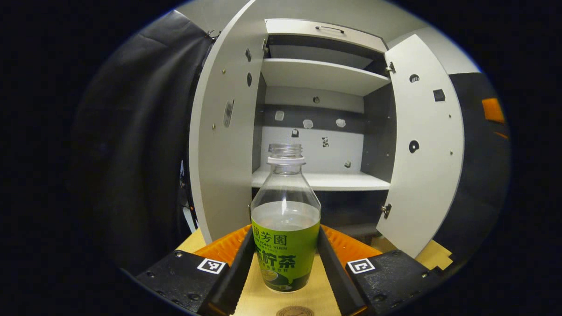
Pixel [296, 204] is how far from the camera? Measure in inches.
4.2in
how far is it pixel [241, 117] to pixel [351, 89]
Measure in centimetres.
54.0cm
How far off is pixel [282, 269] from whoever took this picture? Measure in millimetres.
99mm
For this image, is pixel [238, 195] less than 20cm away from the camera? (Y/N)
N
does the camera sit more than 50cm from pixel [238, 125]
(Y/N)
N
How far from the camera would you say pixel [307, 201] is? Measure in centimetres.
11.2cm
